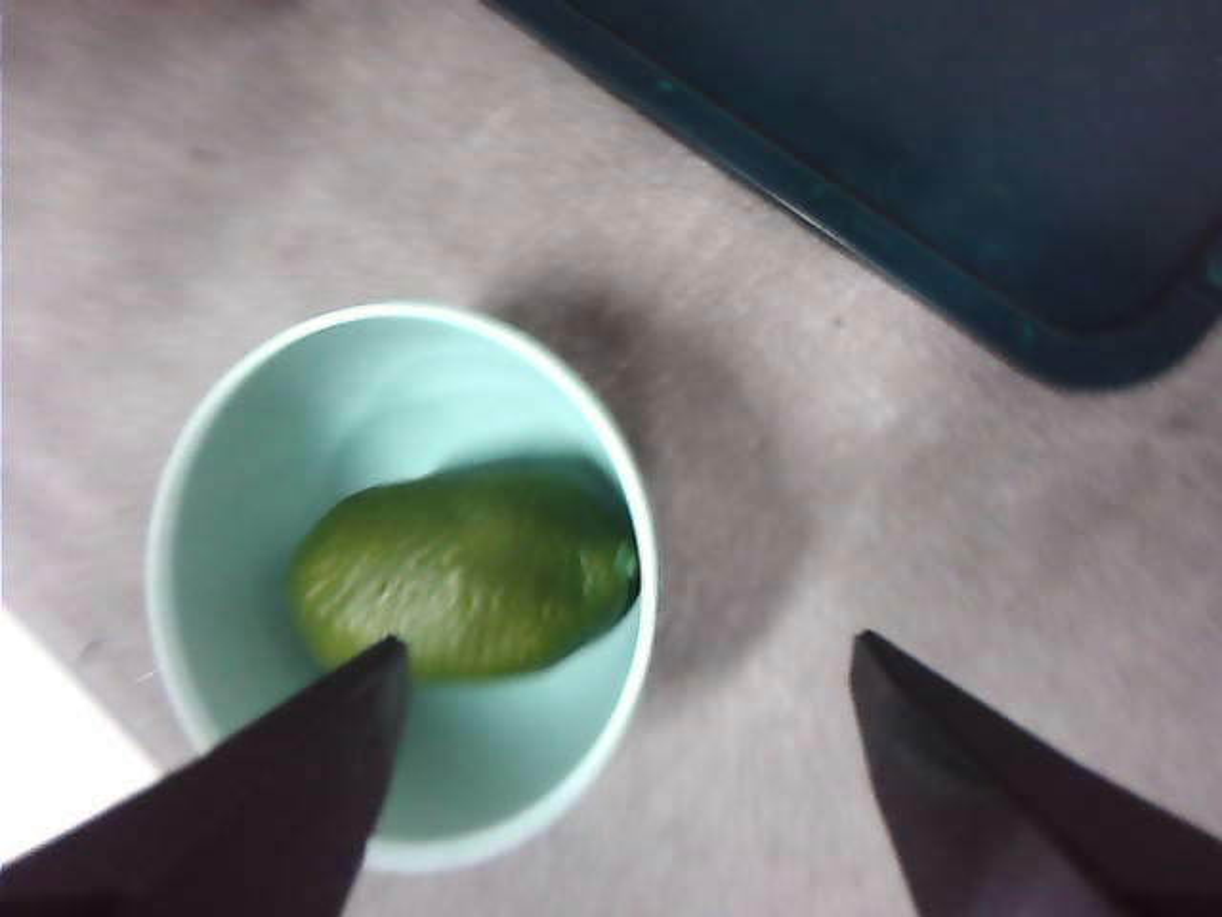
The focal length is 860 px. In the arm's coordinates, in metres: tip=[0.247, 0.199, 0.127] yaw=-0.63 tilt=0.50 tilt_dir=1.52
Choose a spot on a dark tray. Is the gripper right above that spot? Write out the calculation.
Dark tray: pixel (1016, 153)
Where the gripper would land: (742, 588)
Gap right in the picture ~ 0.066 m
Gap up in the picture ~ 0.105 m
Picture right, in the arm's axes = (cos(yaw), sin(yaw)) = (cos(-0.63), sin(-0.63)) = (0.808, -0.589)
Picture up, in the arm's axes = (-sin(yaw), cos(yaw)) = (0.589, 0.808)
Move = gap right * picture right + gap up * picture up = 0.066 * (0.808, -0.589) + 0.105 * (0.589, 0.808) = (0.115, 0.046) m
Goal = tip + move = (0.247, 0.199) + (0.115, 0.046) = (0.362, 0.245) m
Length of the move = sqrt(0.115**2 + 0.046**2) = 0.124 m
Lined up (within 0.02 m)? 0.124 >= 0.02, so no
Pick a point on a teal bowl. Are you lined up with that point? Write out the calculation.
Teal bowl: pixel (367, 396)
Where the gripper would land: (742, 588)
Gap right in the picture ~ -0.091 m
Gap up in the picture ~ 0.048 m
Picture right, in the arm's axes = (cos(yaw), sin(yaw)) = (cos(-0.63), sin(-0.63)) = (0.808, -0.589)
Picture up, in the arm's axes = (-sin(yaw), cos(yaw)) = (0.589, 0.808)
Move = gap right * picture right + gap up * picture up = -0.091 * (0.808, -0.589) + 0.048 * (0.589, 0.808) = (-0.045, 0.092) m
Goal = tip + move = (0.247, 0.199) + (-0.045, 0.092) = (0.202, 0.291) m
Length of the move = sqrt((-0.045)**2 + 0.092**2) = 0.102 m
Lined up (within 0.02 m)? 0.102 >= 0.02, so no
